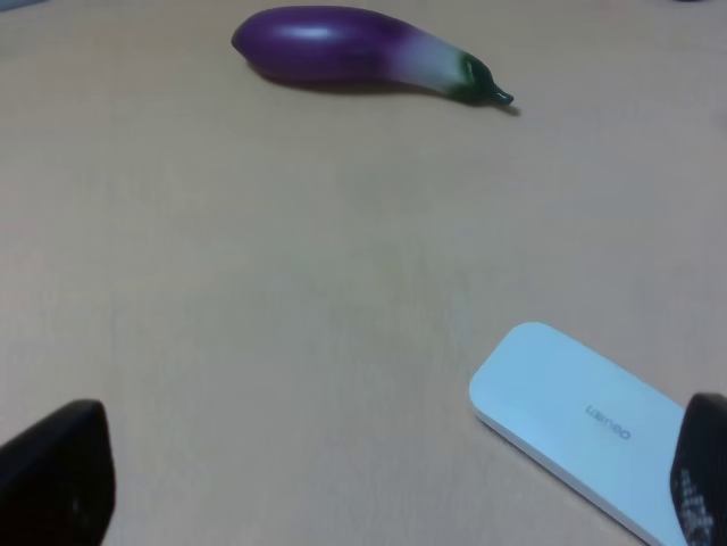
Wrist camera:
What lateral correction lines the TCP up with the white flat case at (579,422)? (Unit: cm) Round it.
Approximately 10 cm to the right.
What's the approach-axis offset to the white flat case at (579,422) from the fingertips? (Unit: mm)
173 mm from the fingertips.
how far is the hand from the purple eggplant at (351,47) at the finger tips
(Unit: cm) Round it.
41 cm from the fingertips.
